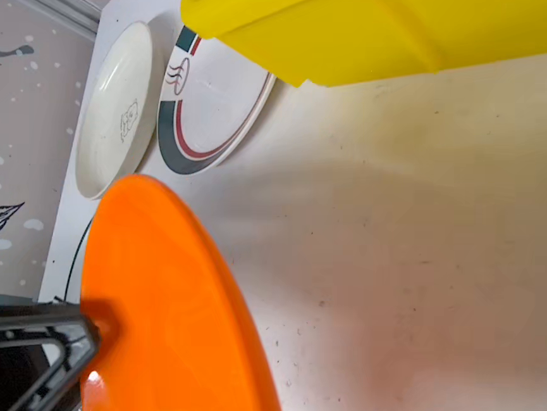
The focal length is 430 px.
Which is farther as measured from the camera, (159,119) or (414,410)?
(159,119)

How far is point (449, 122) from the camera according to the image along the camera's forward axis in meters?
0.211

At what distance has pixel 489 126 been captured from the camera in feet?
0.640

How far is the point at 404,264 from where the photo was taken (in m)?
0.208

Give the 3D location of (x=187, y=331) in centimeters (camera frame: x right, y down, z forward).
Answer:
(-2.8, 3.9, 13.8)

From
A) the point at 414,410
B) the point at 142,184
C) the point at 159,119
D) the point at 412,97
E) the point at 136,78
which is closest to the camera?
the point at 142,184

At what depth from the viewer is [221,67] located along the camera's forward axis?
1.285 ft

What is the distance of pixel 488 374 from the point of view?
164 mm

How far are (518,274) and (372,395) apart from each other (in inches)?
3.36

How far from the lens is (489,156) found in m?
0.191

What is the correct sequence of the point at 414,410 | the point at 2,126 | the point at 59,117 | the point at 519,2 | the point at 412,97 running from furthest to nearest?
the point at 59,117
the point at 2,126
the point at 412,97
the point at 414,410
the point at 519,2

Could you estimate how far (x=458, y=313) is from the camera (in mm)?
181

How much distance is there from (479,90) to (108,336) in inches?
7.70

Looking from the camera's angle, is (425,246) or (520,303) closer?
(520,303)

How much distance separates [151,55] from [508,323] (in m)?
0.454

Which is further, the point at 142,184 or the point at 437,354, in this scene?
the point at 437,354

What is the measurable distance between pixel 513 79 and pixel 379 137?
70 mm

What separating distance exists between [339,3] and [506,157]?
9.3 centimetres

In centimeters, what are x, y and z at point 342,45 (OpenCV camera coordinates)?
(3.4, -7.1, 21.3)

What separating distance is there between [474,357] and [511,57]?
123 millimetres

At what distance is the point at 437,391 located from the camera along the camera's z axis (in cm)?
17.8

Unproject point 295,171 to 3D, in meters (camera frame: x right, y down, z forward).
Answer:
(0.015, -0.019, 0.287)

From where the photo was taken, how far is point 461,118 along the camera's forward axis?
206 mm
